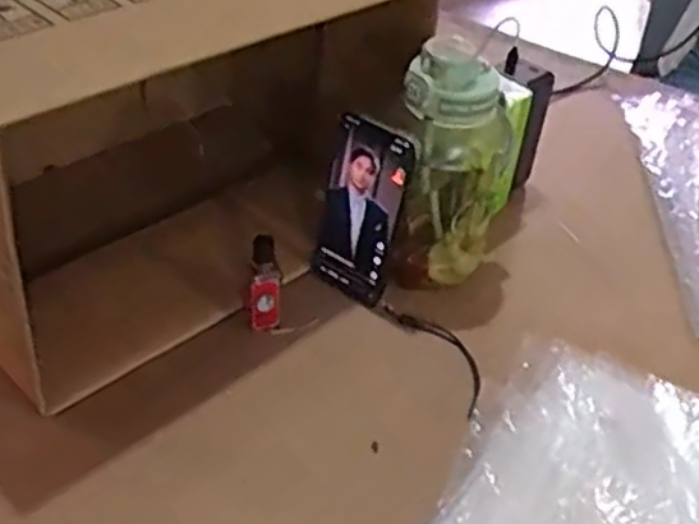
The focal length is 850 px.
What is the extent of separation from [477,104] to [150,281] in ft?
0.995

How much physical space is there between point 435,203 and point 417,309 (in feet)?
0.312

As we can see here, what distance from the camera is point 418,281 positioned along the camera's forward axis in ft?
2.463

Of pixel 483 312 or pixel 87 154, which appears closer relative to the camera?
pixel 483 312

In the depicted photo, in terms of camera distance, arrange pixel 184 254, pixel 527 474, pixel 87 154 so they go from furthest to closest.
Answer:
pixel 87 154 > pixel 184 254 > pixel 527 474

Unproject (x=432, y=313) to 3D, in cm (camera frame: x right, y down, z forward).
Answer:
(7.4, 4.6, 75.2)

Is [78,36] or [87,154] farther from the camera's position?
[87,154]

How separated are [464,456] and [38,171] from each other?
0.498 meters

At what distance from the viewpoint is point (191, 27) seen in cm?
68.1

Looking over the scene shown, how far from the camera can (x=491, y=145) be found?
71.1 cm

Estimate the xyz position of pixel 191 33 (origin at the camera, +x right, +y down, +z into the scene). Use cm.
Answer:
(-12.8, -18.3, 69.0)

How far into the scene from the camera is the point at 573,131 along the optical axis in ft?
3.215

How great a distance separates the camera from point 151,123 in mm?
896

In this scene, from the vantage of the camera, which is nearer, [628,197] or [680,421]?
[680,421]

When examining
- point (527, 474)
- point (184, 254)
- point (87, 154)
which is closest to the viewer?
point (527, 474)

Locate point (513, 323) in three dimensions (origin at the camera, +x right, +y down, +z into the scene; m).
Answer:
(0.145, 0.055, 0.747)

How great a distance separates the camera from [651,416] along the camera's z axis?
606 millimetres

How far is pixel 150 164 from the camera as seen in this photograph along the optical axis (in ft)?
2.992

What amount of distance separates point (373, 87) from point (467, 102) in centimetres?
13.7

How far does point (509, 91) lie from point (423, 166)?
0.440 feet

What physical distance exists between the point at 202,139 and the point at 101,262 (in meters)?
0.264

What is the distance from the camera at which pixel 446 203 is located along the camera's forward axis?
739 mm

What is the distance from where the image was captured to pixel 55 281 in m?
0.700
